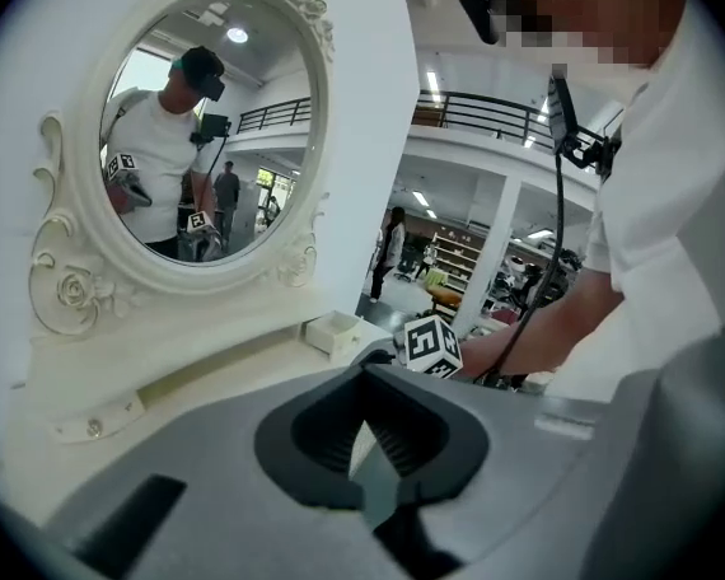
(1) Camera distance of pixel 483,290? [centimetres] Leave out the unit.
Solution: 251.5
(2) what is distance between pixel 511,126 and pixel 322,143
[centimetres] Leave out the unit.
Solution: 386.0
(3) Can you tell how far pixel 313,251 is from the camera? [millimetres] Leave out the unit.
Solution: 597
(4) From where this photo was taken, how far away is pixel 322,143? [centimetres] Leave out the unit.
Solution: 43.1
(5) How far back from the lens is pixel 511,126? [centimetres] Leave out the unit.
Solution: 209.0
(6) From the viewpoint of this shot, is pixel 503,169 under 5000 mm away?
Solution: Yes.
